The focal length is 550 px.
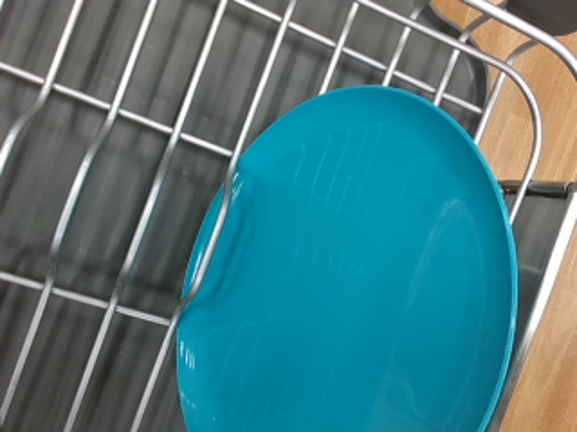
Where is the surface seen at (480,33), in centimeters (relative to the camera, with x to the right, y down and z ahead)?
(11.2, -11.2, 34.0)

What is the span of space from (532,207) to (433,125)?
10.0 centimetres

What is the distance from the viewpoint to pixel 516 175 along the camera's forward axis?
36.0 centimetres

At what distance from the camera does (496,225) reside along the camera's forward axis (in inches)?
6.93

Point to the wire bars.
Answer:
(109, 198)

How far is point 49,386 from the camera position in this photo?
283 millimetres

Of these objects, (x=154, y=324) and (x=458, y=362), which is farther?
(x=154, y=324)

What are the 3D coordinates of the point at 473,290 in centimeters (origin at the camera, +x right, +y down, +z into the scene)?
(5.7, 2.5, 18.0)

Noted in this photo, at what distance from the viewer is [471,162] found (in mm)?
186

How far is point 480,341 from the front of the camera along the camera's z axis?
172 millimetres

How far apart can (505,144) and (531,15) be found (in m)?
0.12

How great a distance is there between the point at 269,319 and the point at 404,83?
0.15 meters

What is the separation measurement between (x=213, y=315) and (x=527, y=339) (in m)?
0.14

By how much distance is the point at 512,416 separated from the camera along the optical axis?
0.38 meters

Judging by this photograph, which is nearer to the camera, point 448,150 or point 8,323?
point 448,150

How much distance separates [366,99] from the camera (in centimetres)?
22.1

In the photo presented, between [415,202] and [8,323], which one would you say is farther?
[8,323]

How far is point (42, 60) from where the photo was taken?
0.888 ft
